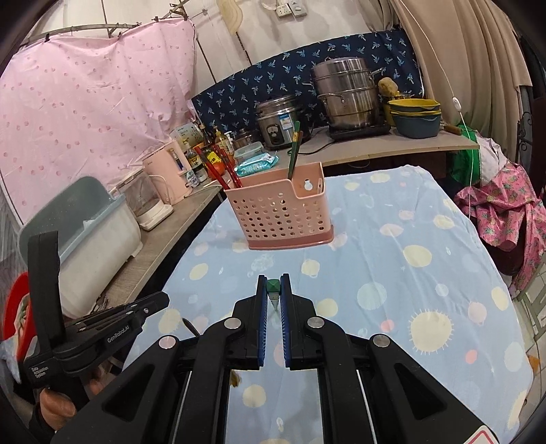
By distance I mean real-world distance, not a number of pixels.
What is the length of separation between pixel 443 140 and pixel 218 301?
930 mm

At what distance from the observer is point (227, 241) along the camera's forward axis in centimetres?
52.0

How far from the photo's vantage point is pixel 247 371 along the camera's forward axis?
0.254 m

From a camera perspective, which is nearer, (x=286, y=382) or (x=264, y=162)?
(x=286, y=382)

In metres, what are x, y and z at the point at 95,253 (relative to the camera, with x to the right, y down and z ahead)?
(-0.473, 0.062, 0.406)

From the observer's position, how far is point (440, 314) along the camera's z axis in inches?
8.14

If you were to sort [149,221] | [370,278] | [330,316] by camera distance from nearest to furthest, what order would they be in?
[330,316] < [370,278] < [149,221]

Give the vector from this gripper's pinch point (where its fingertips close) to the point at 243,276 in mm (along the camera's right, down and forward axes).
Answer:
(-62, 56, 277)

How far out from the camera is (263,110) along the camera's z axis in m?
0.932

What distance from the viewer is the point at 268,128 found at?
96.2 cm

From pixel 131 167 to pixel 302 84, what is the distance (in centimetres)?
102.1

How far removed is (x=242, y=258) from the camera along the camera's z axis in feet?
1.481

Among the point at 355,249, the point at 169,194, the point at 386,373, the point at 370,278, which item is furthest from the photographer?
the point at 169,194

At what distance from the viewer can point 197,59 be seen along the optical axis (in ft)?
3.519

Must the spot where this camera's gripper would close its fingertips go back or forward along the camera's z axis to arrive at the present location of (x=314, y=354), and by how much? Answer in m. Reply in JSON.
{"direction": "back", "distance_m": 0.064}

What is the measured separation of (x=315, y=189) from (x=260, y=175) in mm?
116

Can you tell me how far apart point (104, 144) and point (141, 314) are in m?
0.918

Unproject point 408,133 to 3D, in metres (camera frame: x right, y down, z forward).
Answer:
(0.540, -0.386, 0.660)

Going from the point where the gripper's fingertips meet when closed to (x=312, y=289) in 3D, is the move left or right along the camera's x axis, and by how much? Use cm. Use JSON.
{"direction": "right", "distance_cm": 6.1}

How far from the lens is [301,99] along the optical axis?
108.9 centimetres

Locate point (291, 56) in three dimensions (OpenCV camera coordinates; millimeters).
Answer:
(98, -984, 908)

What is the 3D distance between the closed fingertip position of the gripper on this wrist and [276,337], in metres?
0.195

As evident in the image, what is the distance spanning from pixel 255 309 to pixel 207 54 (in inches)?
64.73

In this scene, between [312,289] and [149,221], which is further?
[149,221]

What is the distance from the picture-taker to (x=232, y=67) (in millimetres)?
1096

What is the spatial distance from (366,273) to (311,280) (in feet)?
0.307
